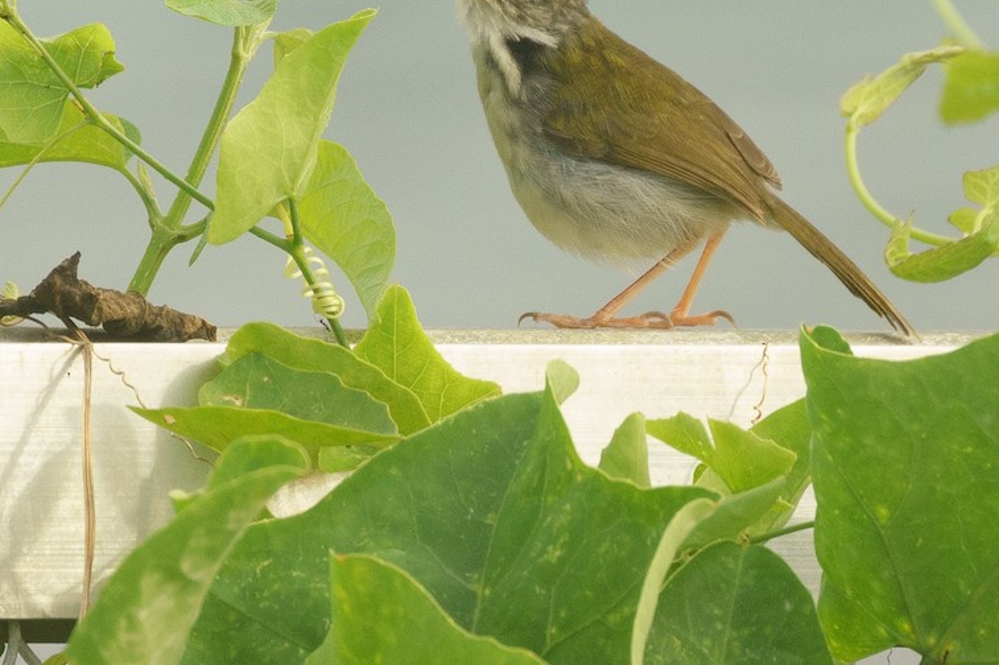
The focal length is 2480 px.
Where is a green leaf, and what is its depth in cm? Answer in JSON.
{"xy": [254, 424], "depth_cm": 39.3}
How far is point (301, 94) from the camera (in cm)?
38.2
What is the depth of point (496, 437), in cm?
35.1
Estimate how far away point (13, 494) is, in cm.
41.9
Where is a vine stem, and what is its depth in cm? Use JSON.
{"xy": [137, 148], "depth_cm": 43.2}
